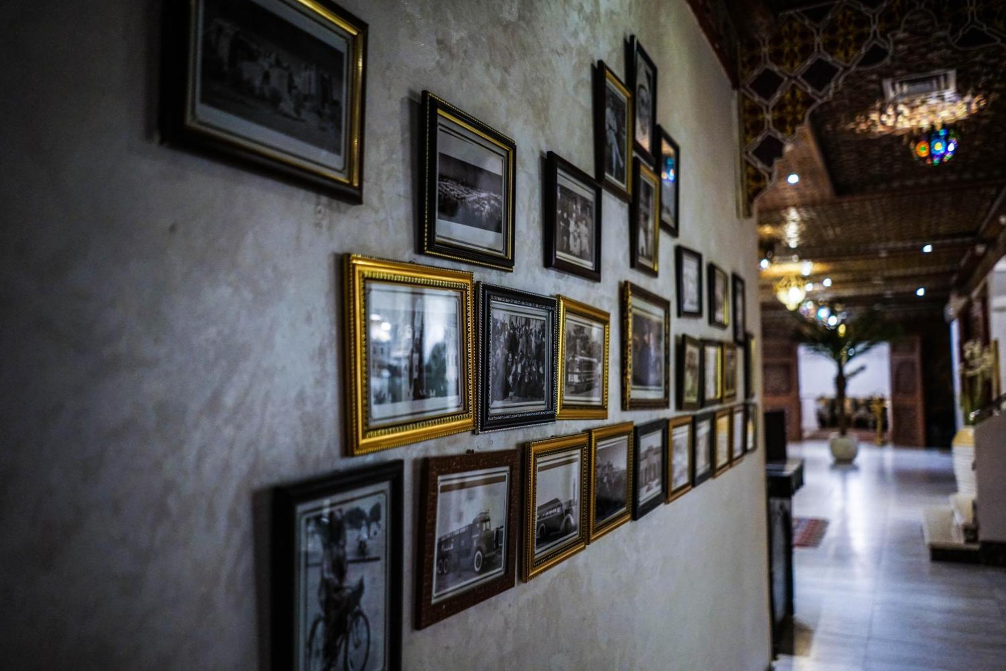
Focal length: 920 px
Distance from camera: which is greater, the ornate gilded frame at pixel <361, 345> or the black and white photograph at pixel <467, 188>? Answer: The black and white photograph.
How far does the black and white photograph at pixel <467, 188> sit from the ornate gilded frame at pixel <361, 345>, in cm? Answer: Approximately 48.8 centimeters.
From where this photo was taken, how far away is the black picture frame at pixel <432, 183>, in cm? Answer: Approximately 180.5 centimeters.
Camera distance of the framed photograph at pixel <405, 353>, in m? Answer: Approximately 1.718 meters.
